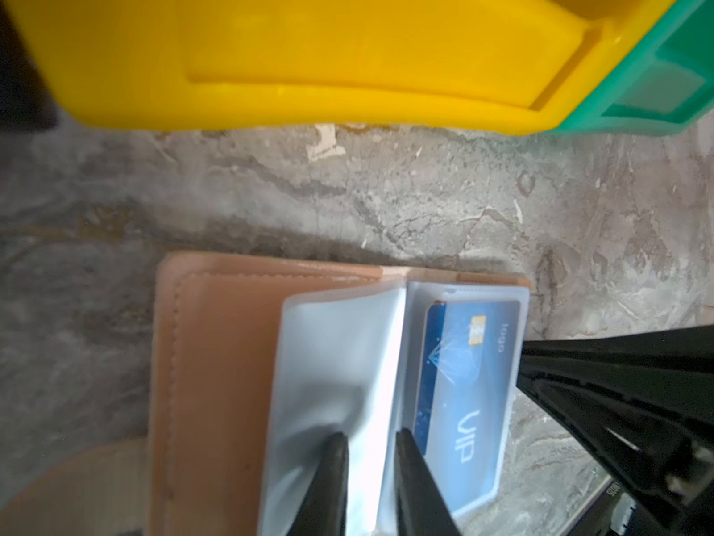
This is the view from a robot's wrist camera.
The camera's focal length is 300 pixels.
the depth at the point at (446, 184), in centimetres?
11.8 centimetres
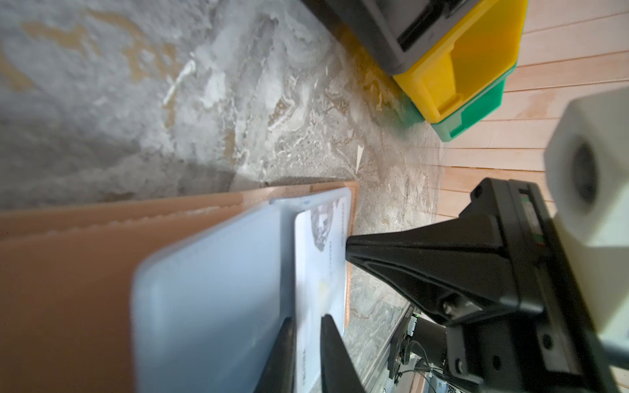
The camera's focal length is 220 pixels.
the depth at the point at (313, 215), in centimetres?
11.1 centimetres
